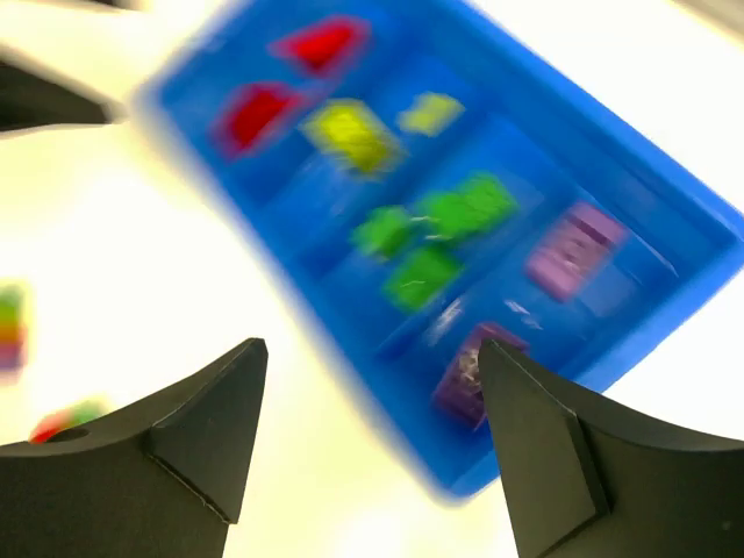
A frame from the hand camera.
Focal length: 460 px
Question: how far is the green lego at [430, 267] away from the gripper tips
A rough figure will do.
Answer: about 17 cm

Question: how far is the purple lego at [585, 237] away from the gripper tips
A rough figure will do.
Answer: about 20 cm

